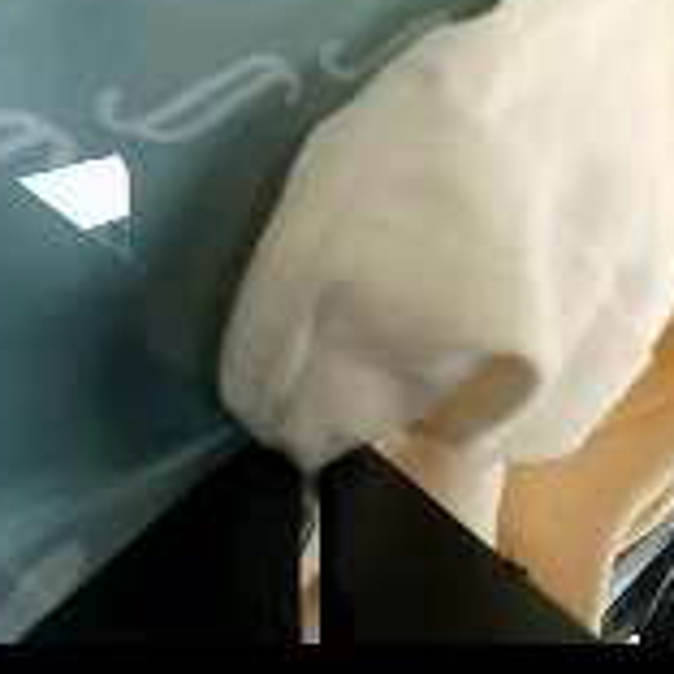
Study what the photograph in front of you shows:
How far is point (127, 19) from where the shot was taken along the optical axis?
0.311ft

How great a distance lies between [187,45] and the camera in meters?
0.101

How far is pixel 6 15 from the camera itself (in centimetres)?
8.6

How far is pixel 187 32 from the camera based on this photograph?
0.329ft

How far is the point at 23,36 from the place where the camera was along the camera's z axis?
0.289ft

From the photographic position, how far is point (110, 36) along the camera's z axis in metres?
0.094
